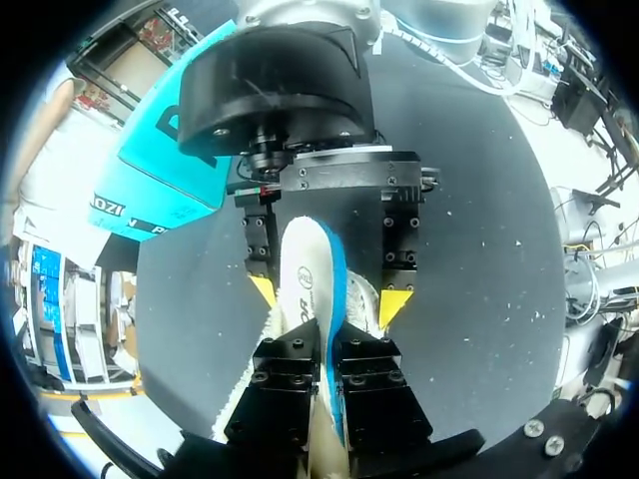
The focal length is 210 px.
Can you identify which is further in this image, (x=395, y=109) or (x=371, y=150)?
(x=395, y=109)

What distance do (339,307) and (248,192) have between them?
3.69 inches

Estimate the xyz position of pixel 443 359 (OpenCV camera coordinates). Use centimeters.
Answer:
(9.0, 8.9, 13.1)

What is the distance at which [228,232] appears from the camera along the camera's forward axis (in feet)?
0.74

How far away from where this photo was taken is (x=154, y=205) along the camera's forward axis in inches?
7.44

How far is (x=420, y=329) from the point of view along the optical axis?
143mm

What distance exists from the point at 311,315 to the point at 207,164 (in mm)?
218

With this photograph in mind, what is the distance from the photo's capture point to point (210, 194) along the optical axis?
22.1 centimetres

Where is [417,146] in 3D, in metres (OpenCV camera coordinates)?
(0.087, -0.099, 0.176)

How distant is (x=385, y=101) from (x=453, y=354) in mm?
271

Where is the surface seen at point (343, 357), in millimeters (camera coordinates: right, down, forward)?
(6, 48, 82)

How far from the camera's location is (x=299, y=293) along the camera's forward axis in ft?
0.41

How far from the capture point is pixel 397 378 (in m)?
0.07

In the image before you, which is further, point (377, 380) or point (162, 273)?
point (162, 273)

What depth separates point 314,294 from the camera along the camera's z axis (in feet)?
0.38

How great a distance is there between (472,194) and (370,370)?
16.6 centimetres

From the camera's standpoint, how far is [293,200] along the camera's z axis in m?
0.20

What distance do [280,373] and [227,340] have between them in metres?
0.16

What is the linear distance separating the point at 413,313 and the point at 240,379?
185 mm

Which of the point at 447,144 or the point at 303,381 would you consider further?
the point at 447,144

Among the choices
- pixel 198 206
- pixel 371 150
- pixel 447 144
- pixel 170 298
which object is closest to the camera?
pixel 371 150

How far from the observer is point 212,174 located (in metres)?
0.22

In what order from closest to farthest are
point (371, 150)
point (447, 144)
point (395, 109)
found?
1. point (371, 150)
2. point (447, 144)
3. point (395, 109)
